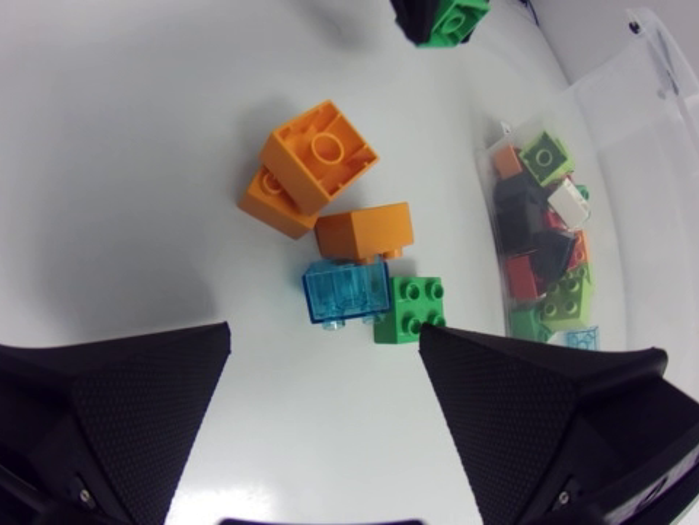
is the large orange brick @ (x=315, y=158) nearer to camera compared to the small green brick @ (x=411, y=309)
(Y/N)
Y

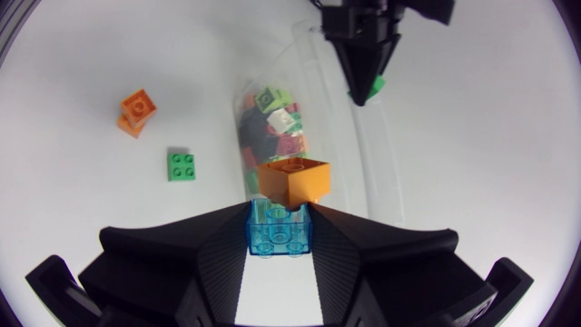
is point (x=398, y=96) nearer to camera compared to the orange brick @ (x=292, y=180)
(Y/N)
N

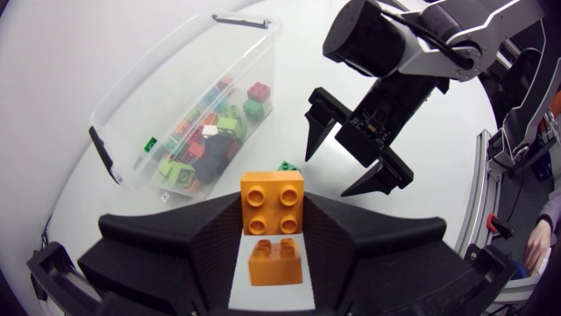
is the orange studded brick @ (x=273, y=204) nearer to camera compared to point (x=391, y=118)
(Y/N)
Y

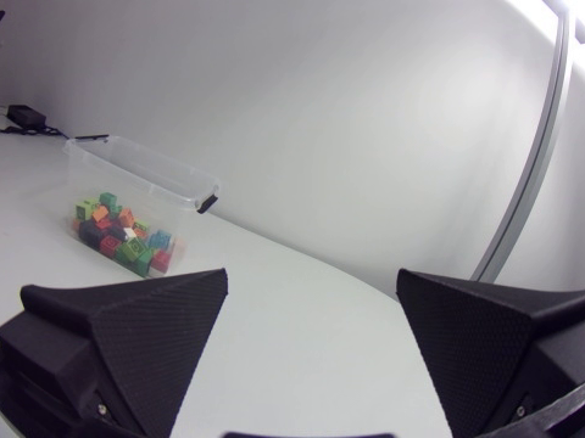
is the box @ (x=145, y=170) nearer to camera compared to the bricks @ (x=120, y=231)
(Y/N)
N

